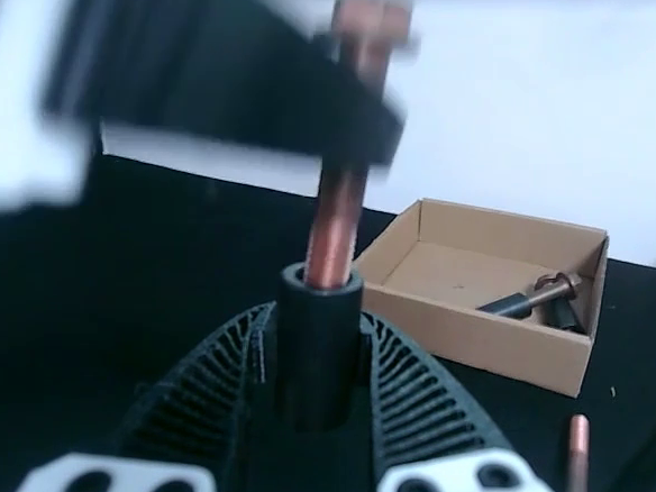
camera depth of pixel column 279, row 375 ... 4.8 in
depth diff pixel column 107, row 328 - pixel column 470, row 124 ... -3.7 in
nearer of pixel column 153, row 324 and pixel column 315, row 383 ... pixel column 315, row 383
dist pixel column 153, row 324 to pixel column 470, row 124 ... 12.4 in
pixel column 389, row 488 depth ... 2.9 in
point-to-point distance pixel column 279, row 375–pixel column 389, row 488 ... 2.0 in
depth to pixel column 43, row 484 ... 2.8 in
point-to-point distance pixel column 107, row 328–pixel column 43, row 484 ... 12.4 in
